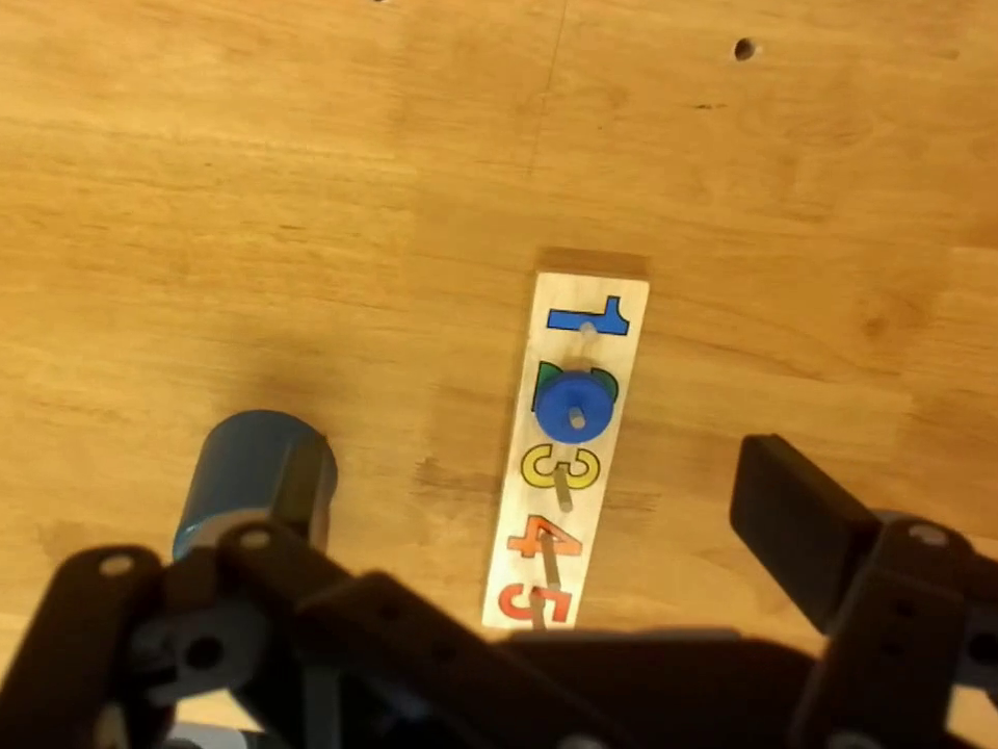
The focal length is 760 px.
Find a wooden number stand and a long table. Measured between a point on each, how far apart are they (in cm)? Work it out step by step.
Wooden number stand: at (586, 497), depth ≈ 41.5 cm
Long table: at (46, 292), depth ≈ 39.2 cm
Offset in the image plane ≈ 30.4 cm
Depth offset = 41.5 − 39.2 = 2.3 cm
Straight-line distance = √(offset in the image plane² + depth offset²) = √(30.4² + 2.3²) = 30.5 cm
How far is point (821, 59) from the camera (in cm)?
32.9
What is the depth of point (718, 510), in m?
0.416
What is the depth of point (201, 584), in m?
0.110
